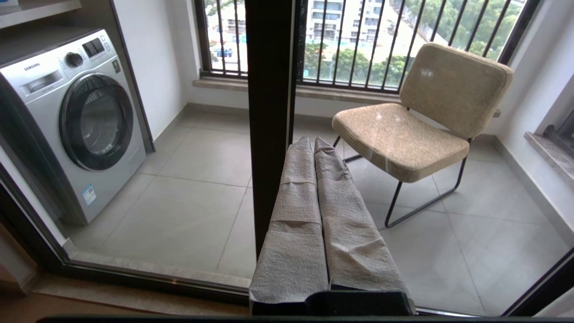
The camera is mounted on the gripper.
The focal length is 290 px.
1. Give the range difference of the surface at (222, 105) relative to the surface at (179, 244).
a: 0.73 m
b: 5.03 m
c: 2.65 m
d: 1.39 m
a
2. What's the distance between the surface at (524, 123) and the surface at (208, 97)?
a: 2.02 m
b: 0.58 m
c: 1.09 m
a
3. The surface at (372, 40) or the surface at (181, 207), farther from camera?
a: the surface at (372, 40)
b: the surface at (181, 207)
a
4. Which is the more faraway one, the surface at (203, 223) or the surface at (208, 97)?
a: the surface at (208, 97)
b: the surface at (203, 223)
a
